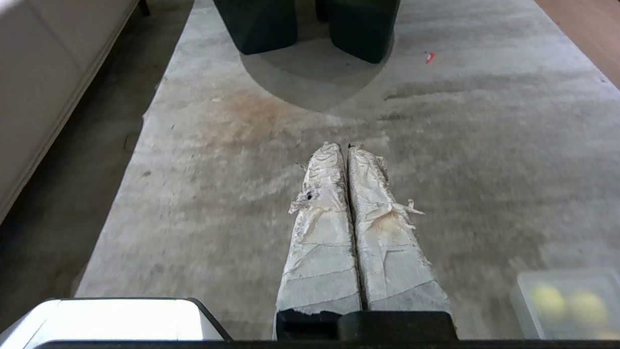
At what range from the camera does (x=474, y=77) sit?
107.3 centimetres

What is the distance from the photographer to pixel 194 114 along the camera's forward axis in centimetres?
108.3

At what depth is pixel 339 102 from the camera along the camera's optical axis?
105.2 cm

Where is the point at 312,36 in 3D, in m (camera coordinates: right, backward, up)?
(0.009, -1.294, 0.548)

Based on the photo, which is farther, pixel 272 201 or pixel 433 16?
pixel 433 16

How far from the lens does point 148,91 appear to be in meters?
1.184

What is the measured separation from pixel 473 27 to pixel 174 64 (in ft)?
3.831

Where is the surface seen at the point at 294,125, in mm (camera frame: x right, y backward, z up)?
(-48, -1007, 149)

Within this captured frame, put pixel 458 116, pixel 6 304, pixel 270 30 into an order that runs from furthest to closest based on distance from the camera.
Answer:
pixel 270 30, pixel 458 116, pixel 6 304

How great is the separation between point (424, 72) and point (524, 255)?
664 mm

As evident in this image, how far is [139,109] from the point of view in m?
1.126

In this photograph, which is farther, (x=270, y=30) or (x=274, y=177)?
(x=270, y=30)

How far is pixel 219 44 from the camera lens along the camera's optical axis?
4.326 ft

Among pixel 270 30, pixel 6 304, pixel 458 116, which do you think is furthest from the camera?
pixel 270 30

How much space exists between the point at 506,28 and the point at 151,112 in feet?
4.406

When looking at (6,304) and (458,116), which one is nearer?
(6,304)

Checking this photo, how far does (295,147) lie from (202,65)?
0.569 metres

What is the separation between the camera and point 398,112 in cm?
100.1

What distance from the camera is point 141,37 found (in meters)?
1.418

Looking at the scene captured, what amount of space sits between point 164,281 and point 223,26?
1.094 metres

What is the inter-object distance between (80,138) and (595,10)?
194.0 cm

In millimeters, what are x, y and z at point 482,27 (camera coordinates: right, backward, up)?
(669, -1244, 572)

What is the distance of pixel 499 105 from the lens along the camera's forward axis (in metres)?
0.986
